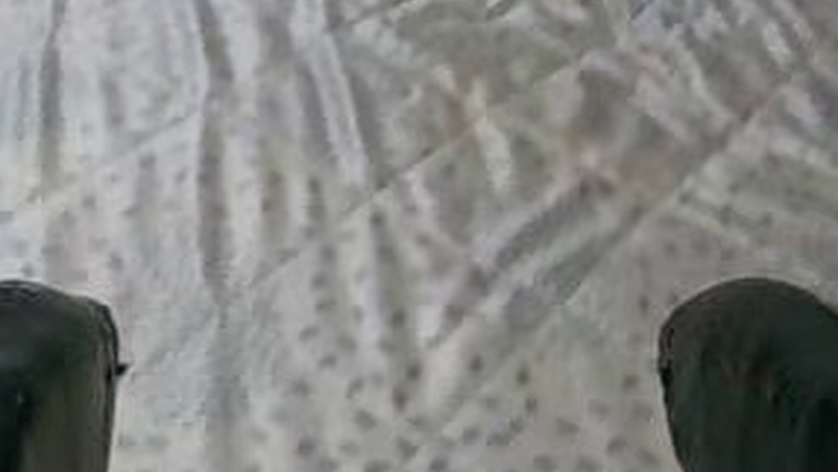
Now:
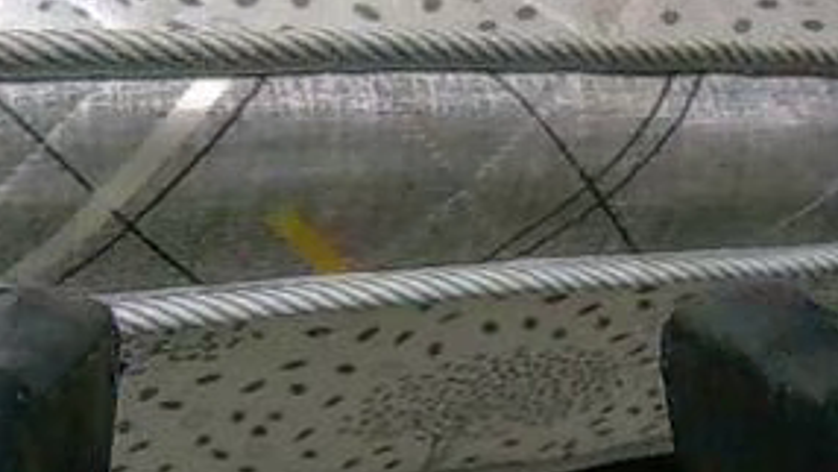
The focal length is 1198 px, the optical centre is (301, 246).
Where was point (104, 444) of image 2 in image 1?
on the gripper
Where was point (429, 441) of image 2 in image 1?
out of view
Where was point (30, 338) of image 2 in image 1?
on the gripper
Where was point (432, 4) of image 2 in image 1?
out of view
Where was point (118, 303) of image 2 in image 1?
out of view
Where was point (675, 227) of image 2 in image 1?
out of view
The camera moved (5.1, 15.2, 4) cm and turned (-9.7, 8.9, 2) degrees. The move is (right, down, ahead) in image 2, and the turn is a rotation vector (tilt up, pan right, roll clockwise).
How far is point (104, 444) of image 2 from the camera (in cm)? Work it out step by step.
Same point in image 1: it moves with the camera, so can't triangulate
Estimated depth ≈ 9.8 cm
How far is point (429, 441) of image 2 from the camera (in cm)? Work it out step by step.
Same point in image 1: out of view, so can't triangulate
Estimated depth ≈ 43.3 cm
